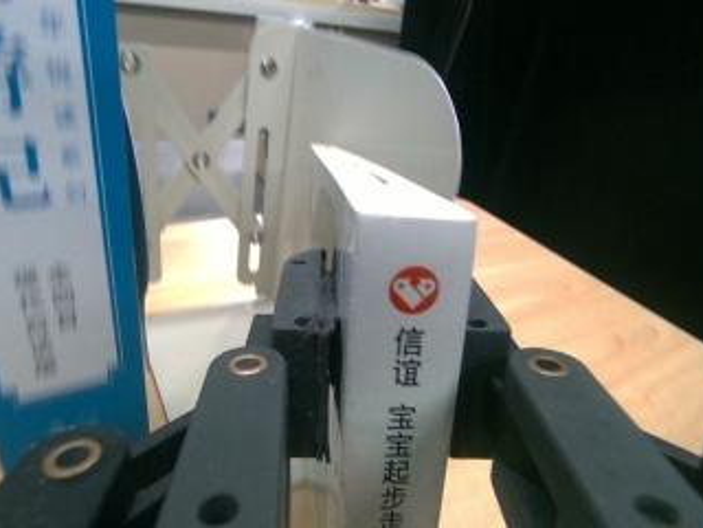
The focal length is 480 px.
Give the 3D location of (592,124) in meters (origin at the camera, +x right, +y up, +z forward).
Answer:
(0.591, 0.344, 1.208)

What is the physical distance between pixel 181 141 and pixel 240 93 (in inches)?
1.60

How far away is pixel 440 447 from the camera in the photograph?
0.079 metres

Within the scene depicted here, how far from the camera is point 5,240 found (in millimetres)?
67

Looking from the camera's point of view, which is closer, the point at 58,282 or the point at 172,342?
the point at 58,282

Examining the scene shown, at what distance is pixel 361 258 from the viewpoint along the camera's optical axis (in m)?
0.069

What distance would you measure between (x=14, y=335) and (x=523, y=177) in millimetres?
1461

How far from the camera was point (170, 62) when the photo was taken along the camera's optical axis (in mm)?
1277

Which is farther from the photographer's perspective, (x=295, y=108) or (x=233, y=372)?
(x=295, y=108)

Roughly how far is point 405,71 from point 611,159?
3.844 ft

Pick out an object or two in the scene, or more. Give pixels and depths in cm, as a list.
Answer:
- white book (405, 364): 7.3 cm
- upright blue book (20, 199): 6.5 cm

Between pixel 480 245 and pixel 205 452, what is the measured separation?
0.421 m

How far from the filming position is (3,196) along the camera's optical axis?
0.064 meters

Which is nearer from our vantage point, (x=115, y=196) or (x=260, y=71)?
(x=115, y=196)

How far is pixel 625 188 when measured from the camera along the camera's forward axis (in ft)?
3.765

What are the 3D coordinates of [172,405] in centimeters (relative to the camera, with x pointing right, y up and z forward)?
(-8.9, -7.0, 22.9)

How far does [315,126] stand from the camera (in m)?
0.239

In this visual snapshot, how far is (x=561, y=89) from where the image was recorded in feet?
4.166
